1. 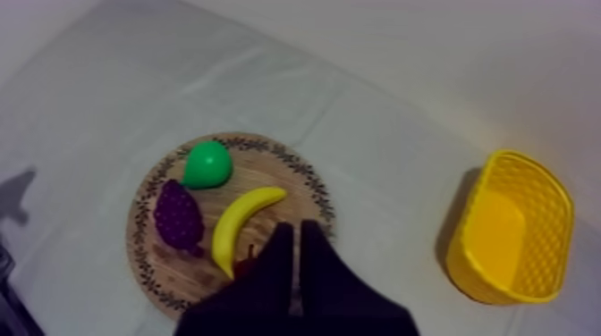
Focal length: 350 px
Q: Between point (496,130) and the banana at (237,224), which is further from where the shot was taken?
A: point (496,130)
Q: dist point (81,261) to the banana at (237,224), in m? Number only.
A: 0.260
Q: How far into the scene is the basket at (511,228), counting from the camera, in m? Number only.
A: 0.512
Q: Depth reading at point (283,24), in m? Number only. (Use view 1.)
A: 0.636
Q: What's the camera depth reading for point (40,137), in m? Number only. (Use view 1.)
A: 0.521
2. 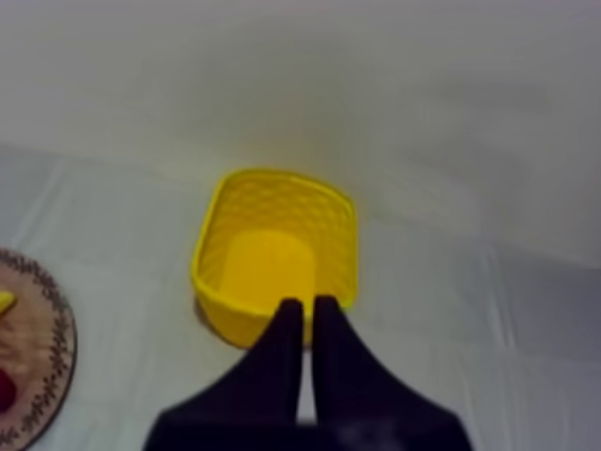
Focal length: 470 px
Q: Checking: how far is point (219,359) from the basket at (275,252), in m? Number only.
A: 0.177
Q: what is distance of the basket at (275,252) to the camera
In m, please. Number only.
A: 0.641
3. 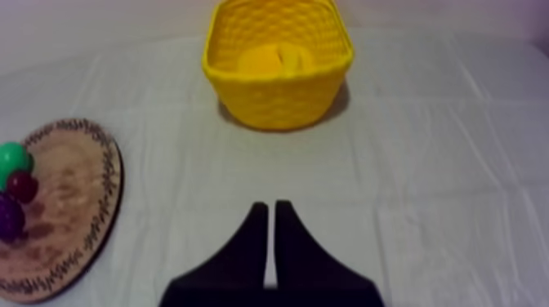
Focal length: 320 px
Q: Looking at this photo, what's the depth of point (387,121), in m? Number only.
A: 0.429
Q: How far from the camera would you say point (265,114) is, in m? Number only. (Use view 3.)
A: 0.385
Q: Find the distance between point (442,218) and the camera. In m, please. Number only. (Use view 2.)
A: 0.718
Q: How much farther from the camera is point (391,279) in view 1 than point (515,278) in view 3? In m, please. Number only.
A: 0.179
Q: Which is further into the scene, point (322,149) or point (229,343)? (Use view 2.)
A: point (322,149)
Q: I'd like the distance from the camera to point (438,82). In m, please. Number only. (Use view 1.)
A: 0.544
